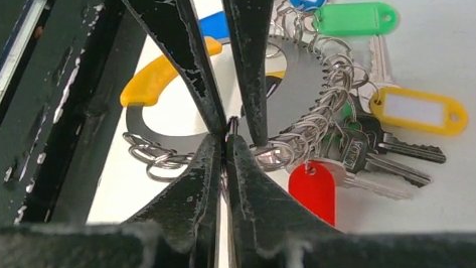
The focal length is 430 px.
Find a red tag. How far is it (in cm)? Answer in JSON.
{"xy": [309, 181], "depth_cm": 20.6}
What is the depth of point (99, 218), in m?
0.241
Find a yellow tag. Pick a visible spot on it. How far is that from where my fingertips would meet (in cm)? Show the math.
Where the fingertips would meet: at (223, 144), depth ≈ 14.9 cm
Yellow tag: at (422, 111), depth ≈ 22.9 cm
Ahead = object depth - fingertip depth = 22.9 - 14.9 = 8.0 cm
Right of the fingertips ≈ 10.4 cm
Down from the fingertips ≈ -0.8 cm
Straight-line distance = √(ahead² + right² + down²) = √(8.0² + 10.4² + (-0.8)²) = 13.1 cm
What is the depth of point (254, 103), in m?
0.142
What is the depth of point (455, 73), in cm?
23.6
